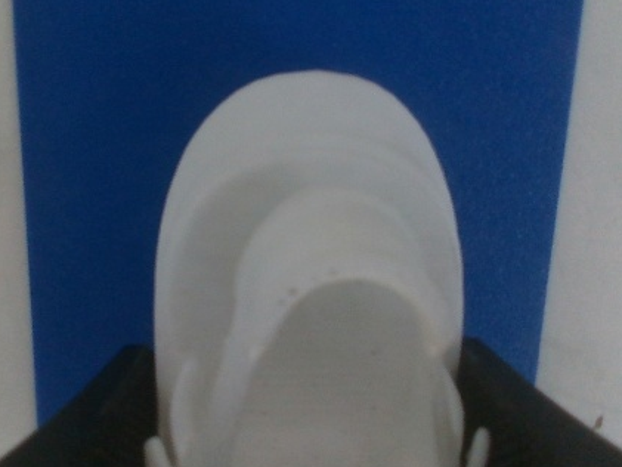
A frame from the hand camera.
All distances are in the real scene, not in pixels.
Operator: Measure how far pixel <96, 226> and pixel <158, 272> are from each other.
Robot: 1.5 centimetres
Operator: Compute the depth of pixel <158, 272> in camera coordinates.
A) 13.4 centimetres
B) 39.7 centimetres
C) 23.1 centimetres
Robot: A
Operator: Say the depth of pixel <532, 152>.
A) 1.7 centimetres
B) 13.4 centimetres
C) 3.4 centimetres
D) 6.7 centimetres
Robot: B
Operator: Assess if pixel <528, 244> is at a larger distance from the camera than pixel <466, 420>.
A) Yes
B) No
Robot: A
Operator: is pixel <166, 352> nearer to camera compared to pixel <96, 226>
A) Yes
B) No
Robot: A
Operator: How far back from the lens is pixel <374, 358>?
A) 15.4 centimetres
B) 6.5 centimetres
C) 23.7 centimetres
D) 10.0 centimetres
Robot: D
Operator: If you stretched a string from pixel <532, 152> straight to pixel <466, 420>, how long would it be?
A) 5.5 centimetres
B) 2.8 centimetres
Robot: A
